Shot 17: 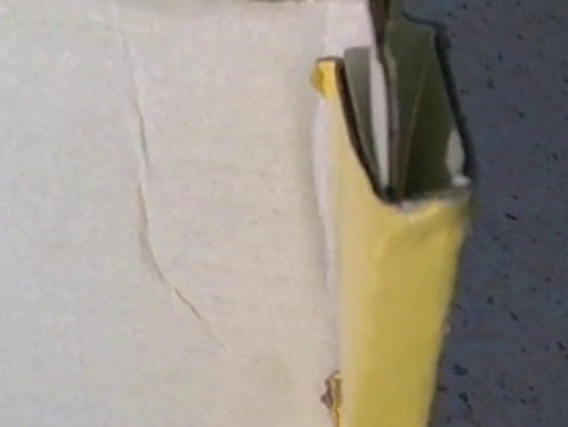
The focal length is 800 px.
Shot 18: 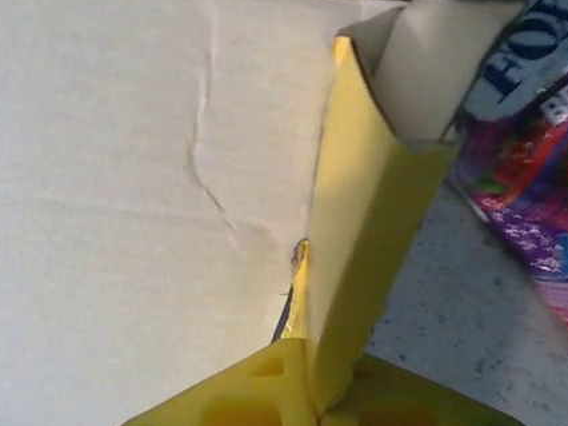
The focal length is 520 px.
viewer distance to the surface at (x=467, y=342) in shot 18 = 21.6 cm
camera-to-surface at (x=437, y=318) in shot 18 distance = 21.5 cm
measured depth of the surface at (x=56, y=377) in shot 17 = 9.6 cm
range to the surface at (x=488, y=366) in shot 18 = 21.6 cm
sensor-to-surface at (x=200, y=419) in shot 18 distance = 7.0 cm
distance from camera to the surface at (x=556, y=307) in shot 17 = 25.2 cm
